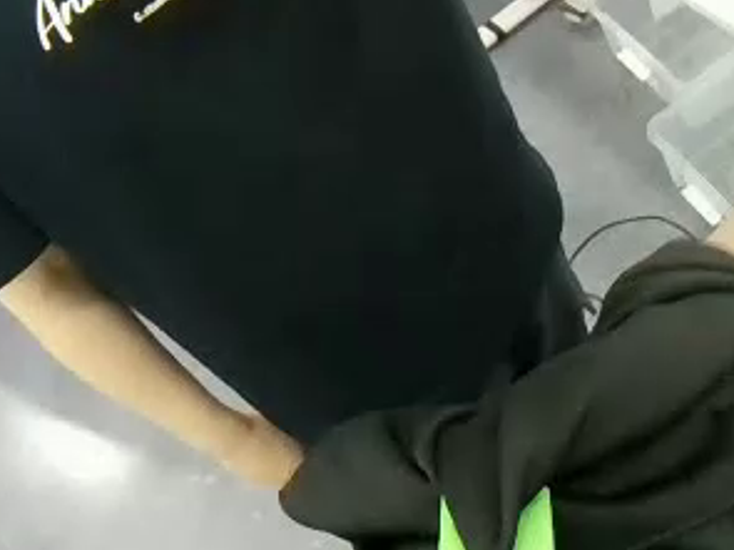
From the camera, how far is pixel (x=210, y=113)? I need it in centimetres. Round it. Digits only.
54
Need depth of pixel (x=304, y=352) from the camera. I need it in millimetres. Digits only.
720
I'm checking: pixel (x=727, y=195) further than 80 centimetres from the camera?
yes
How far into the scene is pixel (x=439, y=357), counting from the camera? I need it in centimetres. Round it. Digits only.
78
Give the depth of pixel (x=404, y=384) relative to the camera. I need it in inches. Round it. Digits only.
31
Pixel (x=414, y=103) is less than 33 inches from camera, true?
yes
